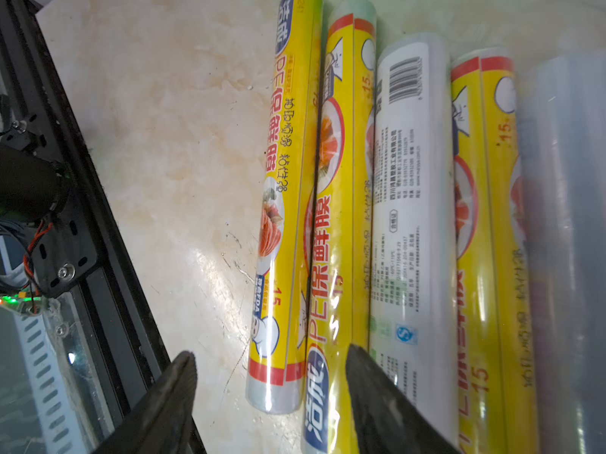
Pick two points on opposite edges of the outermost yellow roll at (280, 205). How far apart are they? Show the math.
Actual size ~ 3.8 cm
Endpoints: (261, 204), (313, 208)
Apparent size = sqrt((313 - 261)**2 + (208 - 204)**2) = 52 px
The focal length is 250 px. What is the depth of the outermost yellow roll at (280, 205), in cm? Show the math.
Depth = focal length * actual size / apparent size = 250 * 3.8 / 52 = 18.3 cm
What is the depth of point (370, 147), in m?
0.182
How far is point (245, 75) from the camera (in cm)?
25.2
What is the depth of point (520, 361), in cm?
13.8
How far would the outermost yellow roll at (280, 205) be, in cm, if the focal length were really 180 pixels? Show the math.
Depth = focal length * actual size / apparent size = 180 * 3.8 / 52 = 13.2 cm
